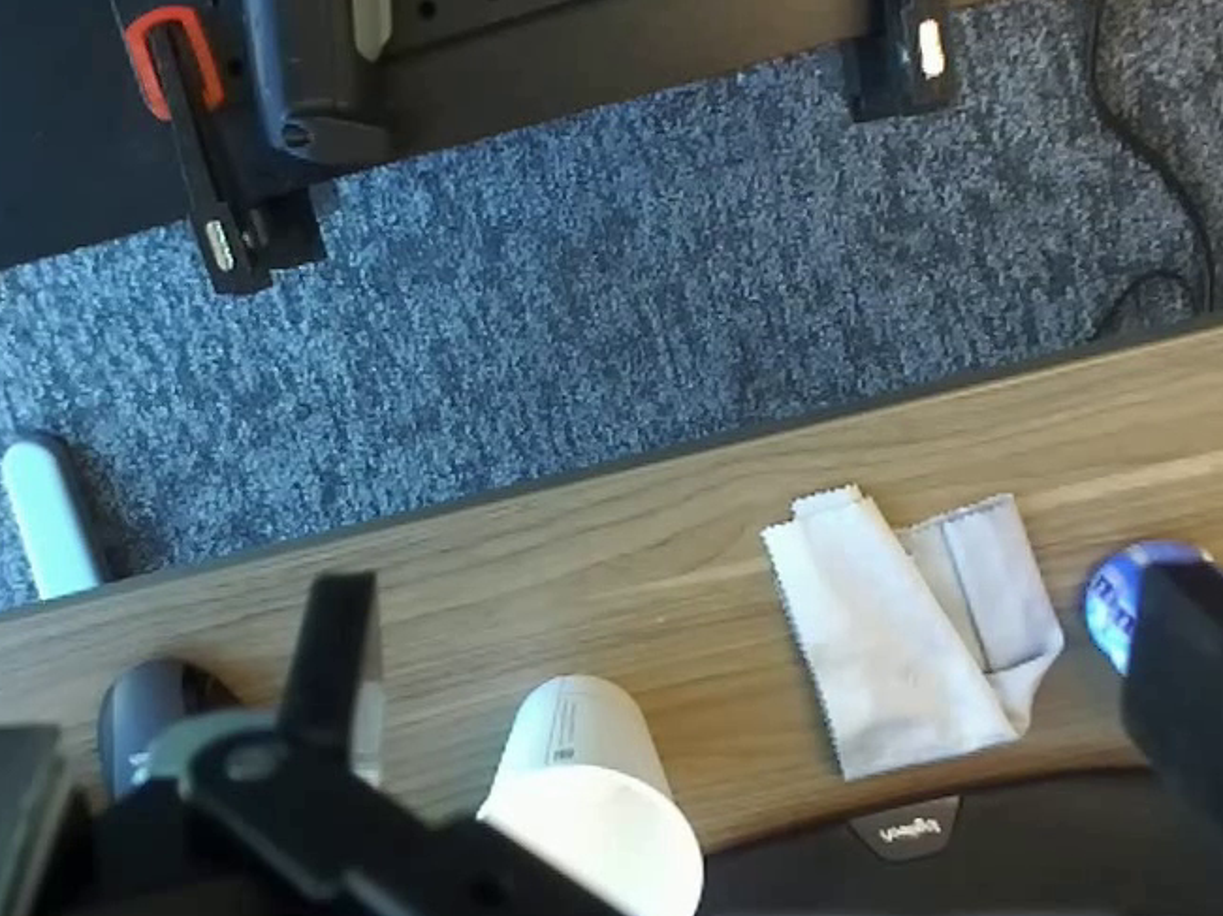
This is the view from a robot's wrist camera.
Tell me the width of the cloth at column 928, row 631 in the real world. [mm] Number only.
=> 101
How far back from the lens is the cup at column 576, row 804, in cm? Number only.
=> 49.8
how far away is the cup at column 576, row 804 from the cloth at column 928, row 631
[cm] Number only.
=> 17.3
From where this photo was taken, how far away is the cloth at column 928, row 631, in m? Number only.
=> 0.569
